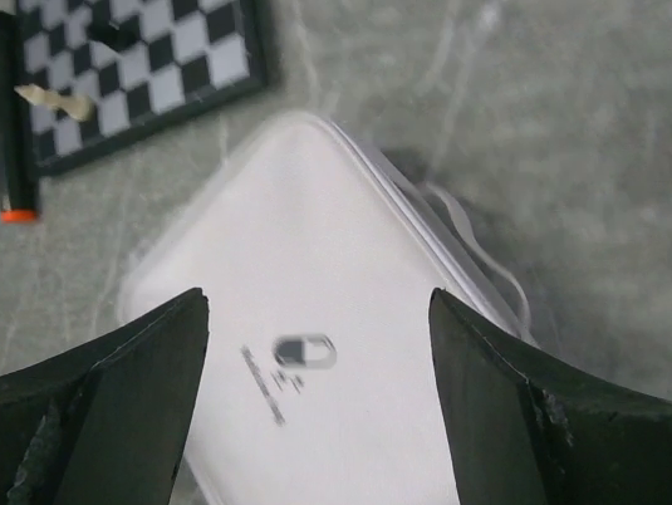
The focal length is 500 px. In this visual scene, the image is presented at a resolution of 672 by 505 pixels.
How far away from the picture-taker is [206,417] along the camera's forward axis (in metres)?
0.325

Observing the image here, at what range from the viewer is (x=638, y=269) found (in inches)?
11.61

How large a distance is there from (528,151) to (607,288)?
99 mm

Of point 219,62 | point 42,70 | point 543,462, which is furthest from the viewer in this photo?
point 42,70

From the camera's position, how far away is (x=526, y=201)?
12.72 inches

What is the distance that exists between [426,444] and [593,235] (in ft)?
0.540

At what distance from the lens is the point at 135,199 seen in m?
0.487

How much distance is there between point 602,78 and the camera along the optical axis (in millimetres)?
303

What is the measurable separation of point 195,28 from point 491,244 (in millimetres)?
313

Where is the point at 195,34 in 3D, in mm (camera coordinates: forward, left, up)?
(427, 124, 192)

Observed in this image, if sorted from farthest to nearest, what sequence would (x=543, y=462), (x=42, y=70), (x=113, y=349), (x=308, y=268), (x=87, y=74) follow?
(x=42, y=70) → (x=87, y=74) → (x=308, y=268) → (x=113, y=349) → (x=543, y=462)

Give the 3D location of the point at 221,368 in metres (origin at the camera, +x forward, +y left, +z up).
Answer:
(0.319, 0.073, -0.075)

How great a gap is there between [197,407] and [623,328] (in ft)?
0.898

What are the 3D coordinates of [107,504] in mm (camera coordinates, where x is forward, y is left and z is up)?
(85, 39, -43)

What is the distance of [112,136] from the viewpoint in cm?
47.5

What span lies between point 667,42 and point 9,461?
1.185ft

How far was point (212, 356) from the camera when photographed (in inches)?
12.70

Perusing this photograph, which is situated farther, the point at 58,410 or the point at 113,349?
the point at 113,349

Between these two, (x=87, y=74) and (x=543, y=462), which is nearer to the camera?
(x=543, y=462)

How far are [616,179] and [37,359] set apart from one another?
59.6 cm

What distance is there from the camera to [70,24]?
0.505m

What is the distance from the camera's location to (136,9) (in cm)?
46.2

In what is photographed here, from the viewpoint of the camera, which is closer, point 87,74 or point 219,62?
point 219,62
